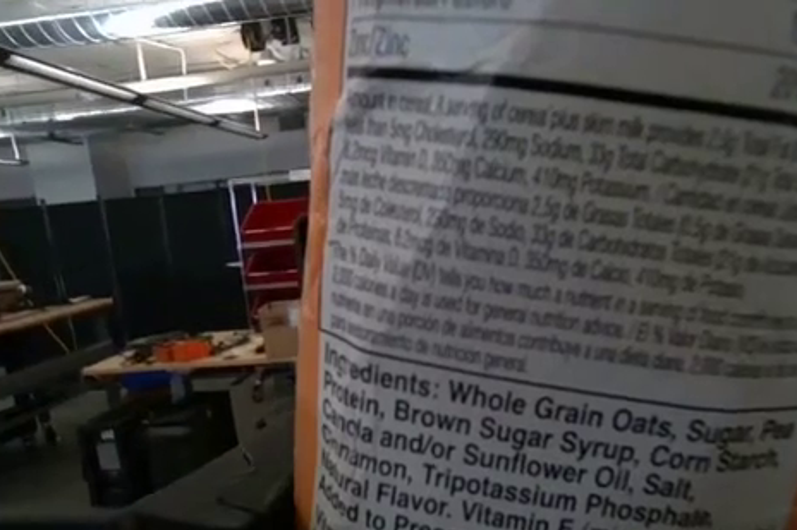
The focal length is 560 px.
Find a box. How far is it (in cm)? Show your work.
Location: (280, 314)
Edge pixels: (279, 302), (279, 357)
Apparent span = 357 - 302 = 55 px
Actual span ~ 28.0 cm
Distance from the camera = focal length * actual span / apparent span = 560 * 28.0 / 55 = 285.1 cm
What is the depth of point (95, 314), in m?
3.948
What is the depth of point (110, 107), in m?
4.582
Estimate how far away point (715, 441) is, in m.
0.054
